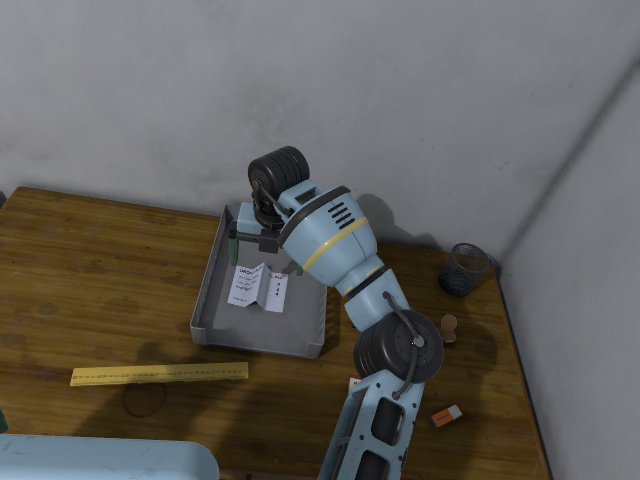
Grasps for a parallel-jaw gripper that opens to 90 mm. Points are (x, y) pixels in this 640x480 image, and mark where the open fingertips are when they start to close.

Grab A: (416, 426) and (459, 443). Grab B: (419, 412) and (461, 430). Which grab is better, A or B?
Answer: B

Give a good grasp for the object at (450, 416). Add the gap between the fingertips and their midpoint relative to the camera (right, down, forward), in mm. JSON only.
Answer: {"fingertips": [[439, 405], [454, 427]], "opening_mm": 48, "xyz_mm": [243, 339, 896]}

